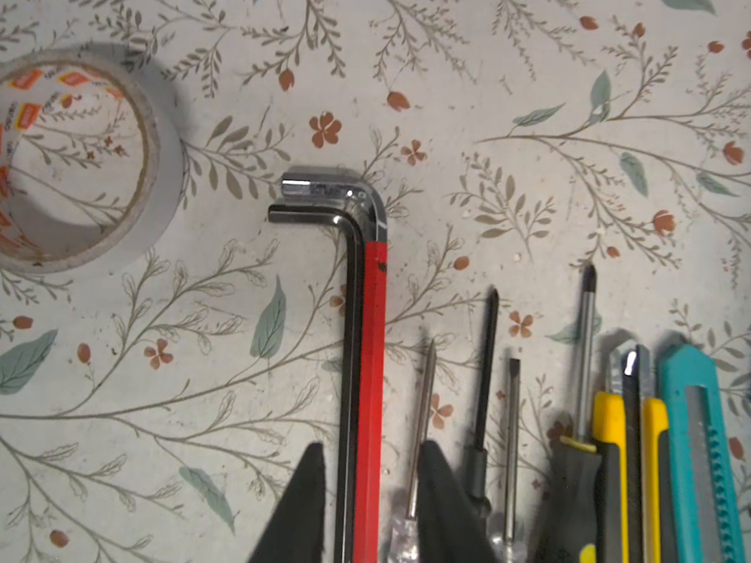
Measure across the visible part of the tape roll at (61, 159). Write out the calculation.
Physical span: about 9.0 cm
Edge pixels: (59, 273), (65, 50)
Span in the image = sqrt((65 - 59)^2 + (273 - 50)^2) = 223 px
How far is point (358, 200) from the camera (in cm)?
18.9
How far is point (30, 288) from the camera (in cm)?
18.3
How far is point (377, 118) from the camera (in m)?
0.202
